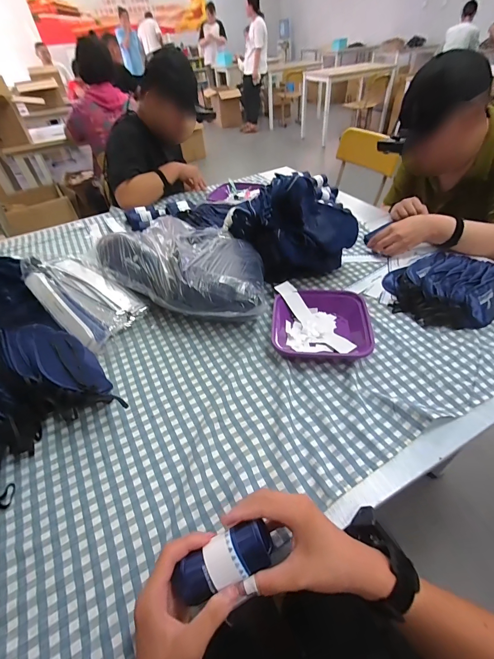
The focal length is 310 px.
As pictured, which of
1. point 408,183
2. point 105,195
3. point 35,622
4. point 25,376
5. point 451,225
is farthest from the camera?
point 105,195

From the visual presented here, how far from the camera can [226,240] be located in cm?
71.4

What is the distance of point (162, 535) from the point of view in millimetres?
391

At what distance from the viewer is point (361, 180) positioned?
1742 millimetres

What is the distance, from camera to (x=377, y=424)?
0.475 m

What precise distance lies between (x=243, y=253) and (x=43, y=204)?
199.9 centimetres

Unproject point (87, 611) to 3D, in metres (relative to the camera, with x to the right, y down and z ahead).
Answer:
(-0.178, 0.314, 0.346)

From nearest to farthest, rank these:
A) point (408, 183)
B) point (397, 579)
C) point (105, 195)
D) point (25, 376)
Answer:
point (397, 579) < point (25, 376) < point (408, 183) < point (105, 195)

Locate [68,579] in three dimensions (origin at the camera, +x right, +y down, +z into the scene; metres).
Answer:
(-0.211, 0.295, 0.367)

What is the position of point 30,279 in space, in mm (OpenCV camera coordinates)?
(-466, -108, 668)

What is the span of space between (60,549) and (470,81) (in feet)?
4.037

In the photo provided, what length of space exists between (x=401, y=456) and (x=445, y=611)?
168 mm

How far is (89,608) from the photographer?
34.6 cm

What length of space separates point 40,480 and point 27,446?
0.057 metres

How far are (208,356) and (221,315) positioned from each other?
0.085 metres

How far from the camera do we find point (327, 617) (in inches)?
22.56

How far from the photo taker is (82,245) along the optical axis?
97.6 centimetres

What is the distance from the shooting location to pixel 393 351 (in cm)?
58.0

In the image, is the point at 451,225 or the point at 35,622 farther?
the point at 451,225

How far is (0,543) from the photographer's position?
0.399 m

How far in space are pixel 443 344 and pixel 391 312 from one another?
117mm

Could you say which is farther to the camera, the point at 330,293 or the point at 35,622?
the point at 330,293

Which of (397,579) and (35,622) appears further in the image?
(35,622)
